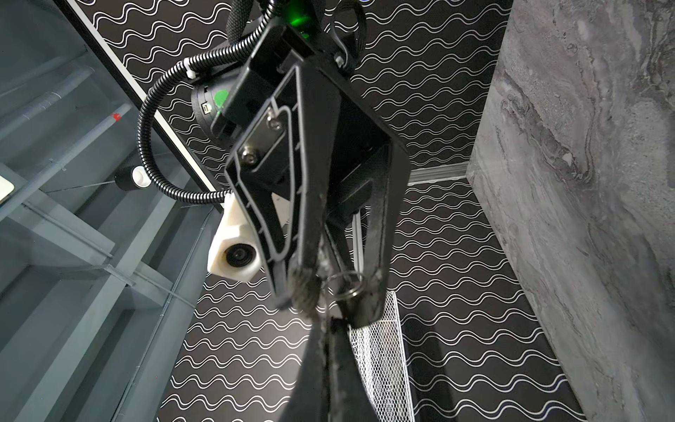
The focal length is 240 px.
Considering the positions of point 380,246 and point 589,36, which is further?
point 589,36

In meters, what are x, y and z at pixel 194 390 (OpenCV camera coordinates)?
(-0.355, 0.467, 0.609)

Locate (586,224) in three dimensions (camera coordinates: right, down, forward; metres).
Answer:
(0.407, 0.041, 0.376)

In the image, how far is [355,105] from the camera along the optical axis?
0.106 meters

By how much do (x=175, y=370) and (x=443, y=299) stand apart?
29.77 inches

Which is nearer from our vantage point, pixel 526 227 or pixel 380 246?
pixel 380 246

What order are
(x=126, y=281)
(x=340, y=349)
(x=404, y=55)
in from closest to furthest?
(x=340, y=349) < (x=404, y=55) < (x=126, y=281)

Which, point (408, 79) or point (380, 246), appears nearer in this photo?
point (380, 246)

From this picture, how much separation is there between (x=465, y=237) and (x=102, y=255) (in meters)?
2.249

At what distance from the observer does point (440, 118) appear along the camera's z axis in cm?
73.7

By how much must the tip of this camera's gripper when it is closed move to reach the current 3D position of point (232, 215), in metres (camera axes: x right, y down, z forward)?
(-0.065, -0.040, 0.062)

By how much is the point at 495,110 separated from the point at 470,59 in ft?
0.471

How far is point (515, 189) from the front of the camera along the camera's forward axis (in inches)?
21.55

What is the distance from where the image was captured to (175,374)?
2.110ft

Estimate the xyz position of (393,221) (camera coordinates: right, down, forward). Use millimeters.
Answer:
(27, 10, 105)

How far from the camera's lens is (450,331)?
58.4cm

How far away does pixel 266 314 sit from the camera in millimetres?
706

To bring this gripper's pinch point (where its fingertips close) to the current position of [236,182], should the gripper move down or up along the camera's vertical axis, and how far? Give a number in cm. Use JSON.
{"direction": "up", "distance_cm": 5.7}

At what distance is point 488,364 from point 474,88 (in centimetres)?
65.8

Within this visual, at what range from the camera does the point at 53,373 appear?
131.2 cm

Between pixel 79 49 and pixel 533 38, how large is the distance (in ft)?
9.085

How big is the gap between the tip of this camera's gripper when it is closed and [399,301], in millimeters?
631

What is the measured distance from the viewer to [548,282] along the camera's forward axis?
0.473 metres

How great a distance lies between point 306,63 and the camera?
90 mm

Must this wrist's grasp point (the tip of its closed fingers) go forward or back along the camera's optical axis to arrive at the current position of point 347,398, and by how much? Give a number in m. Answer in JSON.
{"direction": "back", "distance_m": 0.036}

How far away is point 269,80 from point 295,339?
0.677 metres

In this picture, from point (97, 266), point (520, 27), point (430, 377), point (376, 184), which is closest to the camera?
point (376, 184)
